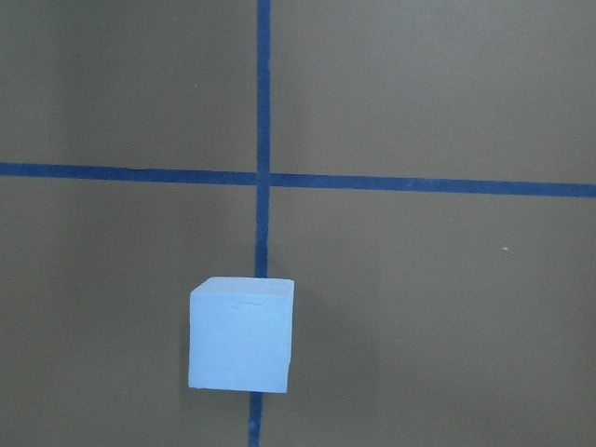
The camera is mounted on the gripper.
Pixel 520,117 lies at roughly 12.4 inches from the camera.
Pixel 24,172 has a depth from the camera of 12.8 inches.
The photo places pixel 199,29 at a depth of 12.5 inches.
The range from the camera to pixel 28,309 is 12.9 inches.
The distance from the camera to pixel 546,346 is 12.6 inches.
The depth at pixel 127,36 is 12.6 inches.
From pixel 292,157 to pixel 546,346 it is 9.3 inches.
